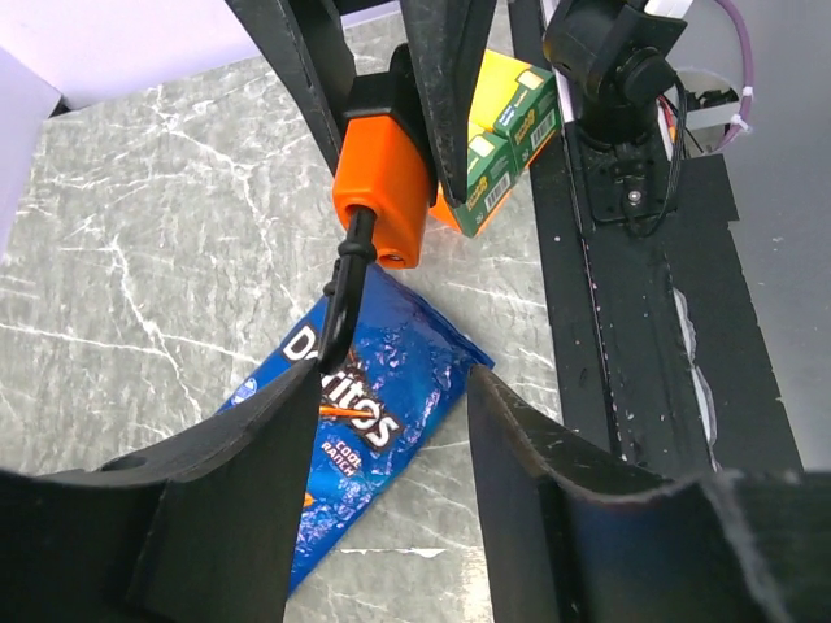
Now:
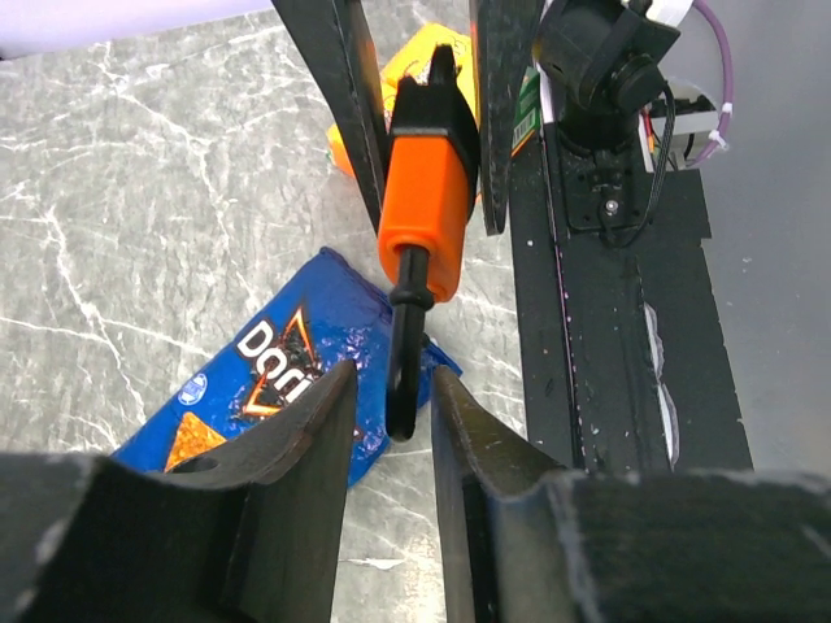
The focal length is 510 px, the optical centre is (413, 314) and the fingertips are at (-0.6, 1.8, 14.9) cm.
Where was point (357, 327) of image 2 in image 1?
[393, 327]
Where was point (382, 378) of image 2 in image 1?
[418, 373]
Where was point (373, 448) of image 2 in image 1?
[413, 440]
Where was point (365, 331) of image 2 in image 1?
[400, 330]
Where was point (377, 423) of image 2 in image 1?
[416, 417]
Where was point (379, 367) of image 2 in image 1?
[415, 363]
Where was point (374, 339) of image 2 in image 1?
[409, 337]
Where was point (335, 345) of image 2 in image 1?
[373, 345]
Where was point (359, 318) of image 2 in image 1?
[394, 318]
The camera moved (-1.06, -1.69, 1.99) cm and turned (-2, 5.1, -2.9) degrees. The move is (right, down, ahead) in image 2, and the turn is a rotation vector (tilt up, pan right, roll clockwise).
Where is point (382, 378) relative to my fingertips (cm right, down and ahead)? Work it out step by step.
Same point in image 1: (418, 373)
Lens distortion: small
Corrected for the turn = (418, 373) rotated by (2, -5.1, 2.9) degrees = (370, 354)
Parallax in y = 354 − 378 = -24 px
Pixels from centre = 354 − 314 = 40 px
Depth = (focal length × move down − pixels from centre × move ahead) / parallax = (510 × (-1.69) − 40 × 1.99) / (-24) = (-861.9 − 79.6) / (-24) = -941.5 / (-24) = 39.2 cm
Right of the camera = (x − centre x) × depth / focal length = (382 − 413) × 39.2 / 510 = -2.4 cm
Down from the camera = (y − centre y) × depth / focal length = (378 − 314) × 39.2 / 510 = 4.9 cm
Offset = (right, down, depth) − fingertips = (-2.4, 4.9, 39.2) − (-0.6, 1.8, 14.9) = (-1.8, 3.1, 24.3) cm
If I closed now, would that point be between the fingertips? no
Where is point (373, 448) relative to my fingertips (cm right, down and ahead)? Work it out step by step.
Same point in image 1: (413, 440)
Lens distortion: small
Corrected for the turn = (413, 440) rotated by (2, -5.1, 2.9) degrees = (362, 420)
Parallax in y = 420 − 448 = -28 px
Pixels from centre = 420 − 314 = 106 px
Depth = (focal length × move down − pixels from centre × move ahead) / parallax = (510 × (-1.69) − 106 × 1.99) / (-28) = (-861.9 − 210.94) / (-28) = -1072.84 / (-28) = 38.3 cm
Right of the camera = (x − centre x) × depth / focal length = (373 − 413) × 38.3 / 510 = -3.0 cm
Down from the camera = (y − centre y) × depth / focal length = (448 − 314) × 38.3 / 510 = 10.1 cm
Offset = (right, down, depth) − fingertips = (-3.0, 10.1, 38.3) − (-0.6, 1.8, 14.9) = (-2.4, 8.3, 23.4) cm
If I closed now, would that point be between the fingertips? no
